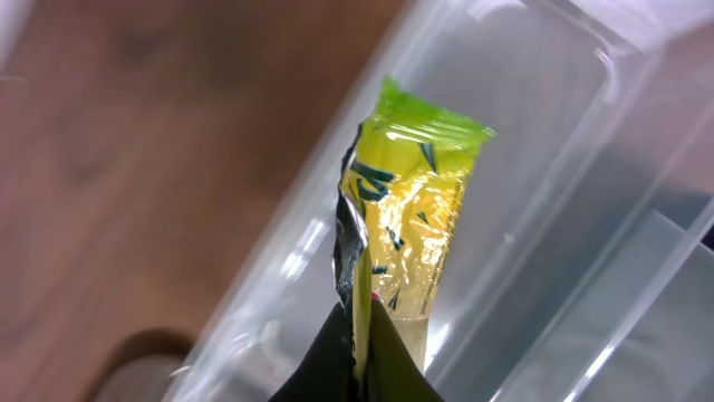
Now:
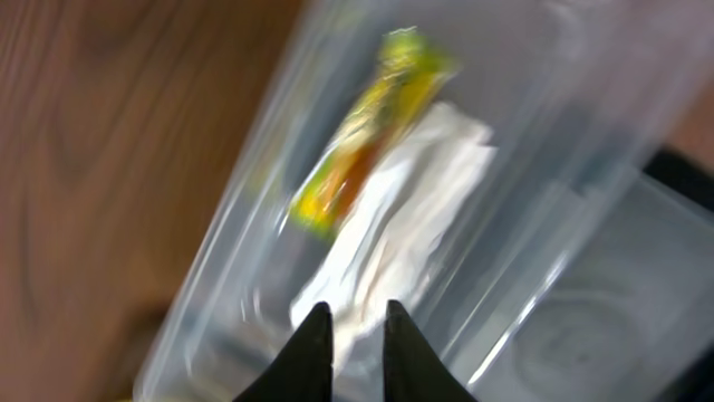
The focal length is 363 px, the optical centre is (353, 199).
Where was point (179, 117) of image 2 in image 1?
[196, 137]
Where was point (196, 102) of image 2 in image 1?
[218, 121]
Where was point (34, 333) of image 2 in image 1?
out of view
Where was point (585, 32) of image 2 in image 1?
[616, 76]
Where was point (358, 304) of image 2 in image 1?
hidden
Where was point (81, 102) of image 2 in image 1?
[90, 114]
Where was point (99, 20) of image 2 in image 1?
[120, 32]
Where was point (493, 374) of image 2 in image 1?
out of view
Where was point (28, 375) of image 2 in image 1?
out of view
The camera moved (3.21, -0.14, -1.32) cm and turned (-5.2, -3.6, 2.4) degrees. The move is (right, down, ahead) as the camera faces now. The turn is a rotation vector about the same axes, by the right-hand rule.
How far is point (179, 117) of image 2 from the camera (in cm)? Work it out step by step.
Match in image 1: (196, 137)
Lens distortion: small
Corrected for the turn = (196, 137) rotated by (5.2, 3.6, -2.4) degrees = (217, 111)
Shift in x = 217 - 179 = 38 px
Pixels from centre = 217 - 353 = -136 px
Depth = (focal length * move right - pixels from centre * move ahead) / shift = (363 * 3.21 - (-136) * (-1.32)) / 38 = (1165.23 - 179.52) / 38 = 985.71 / 38 = 25.9 cm
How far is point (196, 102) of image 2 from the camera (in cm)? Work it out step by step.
Match in image 1: (218, 121)
Lens distortion: small
Corrected for the turn = (218, 121) rotated by (5.2, 3.6, -2.4) degrees = (237, 93)
Shift in x = 237 - 196 = 41 px
Pixels from centre = 237 - 353 = -116 px
Depth = (focal length * move right - pixels from centre * move ahead) / shift = (363 * 3.21 - (-116) * (-1.32)) / 41 = (1165.23 - 153.12) / 41 = 1012.11 / 41 = 24.7 cm
